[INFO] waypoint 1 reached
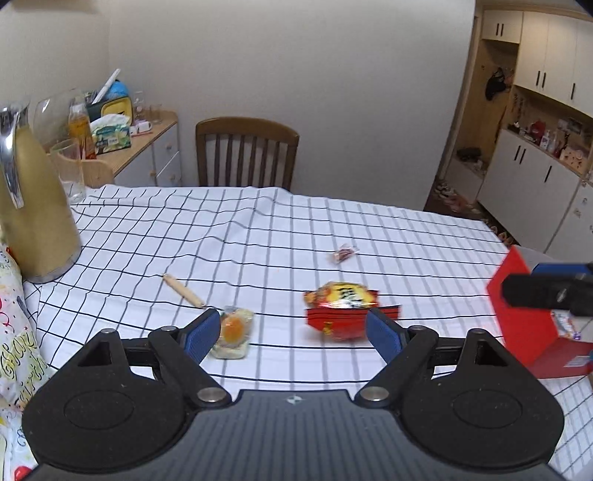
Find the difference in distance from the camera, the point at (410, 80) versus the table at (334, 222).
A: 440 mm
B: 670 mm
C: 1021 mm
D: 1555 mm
A: 440 mm
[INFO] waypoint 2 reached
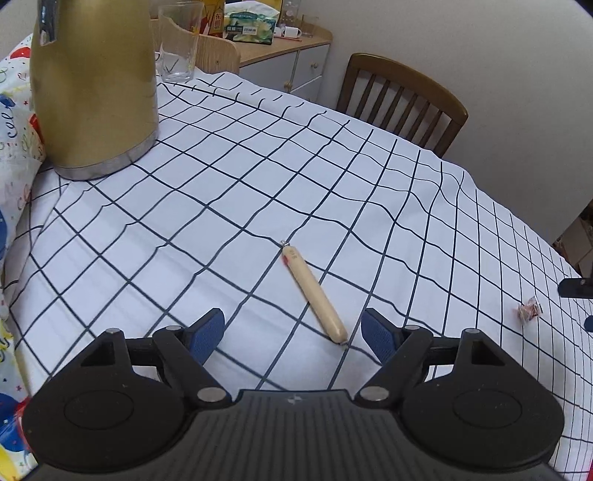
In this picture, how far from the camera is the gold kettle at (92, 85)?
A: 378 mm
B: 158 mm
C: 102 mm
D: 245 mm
B: 158 mm
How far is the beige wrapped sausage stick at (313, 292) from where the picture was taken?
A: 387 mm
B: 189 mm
B: 189 mm
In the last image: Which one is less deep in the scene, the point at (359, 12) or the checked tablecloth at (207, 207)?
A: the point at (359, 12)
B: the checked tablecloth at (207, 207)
B: the checked tablecloth at (207, 207)
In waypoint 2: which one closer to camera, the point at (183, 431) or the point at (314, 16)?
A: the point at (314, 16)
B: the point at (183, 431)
B: the point at (183, 431)
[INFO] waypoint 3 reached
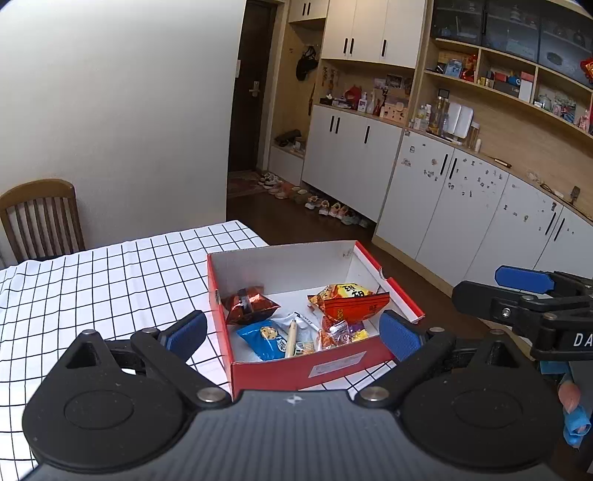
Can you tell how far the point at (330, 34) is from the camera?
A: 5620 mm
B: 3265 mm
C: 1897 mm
C: 1897 mm
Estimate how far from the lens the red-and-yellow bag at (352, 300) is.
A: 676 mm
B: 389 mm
B: 389 mm
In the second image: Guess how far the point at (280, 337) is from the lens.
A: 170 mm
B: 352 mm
A: 170 mm
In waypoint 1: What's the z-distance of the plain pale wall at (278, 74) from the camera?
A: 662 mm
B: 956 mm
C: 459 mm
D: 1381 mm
B: 956 mm
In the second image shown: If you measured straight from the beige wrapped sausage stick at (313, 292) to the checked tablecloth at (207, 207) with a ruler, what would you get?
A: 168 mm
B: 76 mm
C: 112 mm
C: 112 mm
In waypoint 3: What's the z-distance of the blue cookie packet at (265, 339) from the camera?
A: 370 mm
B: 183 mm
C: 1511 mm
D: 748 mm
A: 370 mm
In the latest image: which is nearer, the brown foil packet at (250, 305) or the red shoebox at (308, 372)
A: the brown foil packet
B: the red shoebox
B: the red shoebox
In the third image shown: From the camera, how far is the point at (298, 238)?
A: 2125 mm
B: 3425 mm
A: 2125 mm
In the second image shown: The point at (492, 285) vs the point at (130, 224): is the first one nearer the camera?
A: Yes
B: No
B: No
